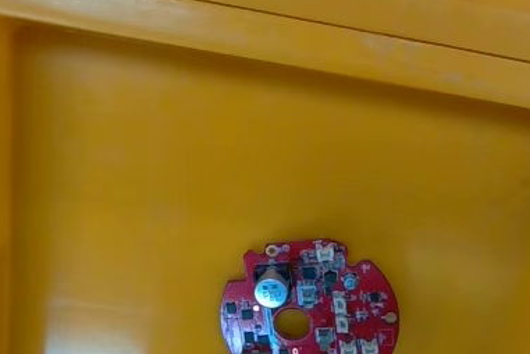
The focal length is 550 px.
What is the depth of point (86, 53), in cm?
24.1
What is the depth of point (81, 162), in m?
0.258
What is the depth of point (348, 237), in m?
0.277
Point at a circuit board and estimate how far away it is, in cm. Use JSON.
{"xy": [347, 321], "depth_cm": 27.6}
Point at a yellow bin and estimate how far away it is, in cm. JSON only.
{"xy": [426, 36], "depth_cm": 18.6}
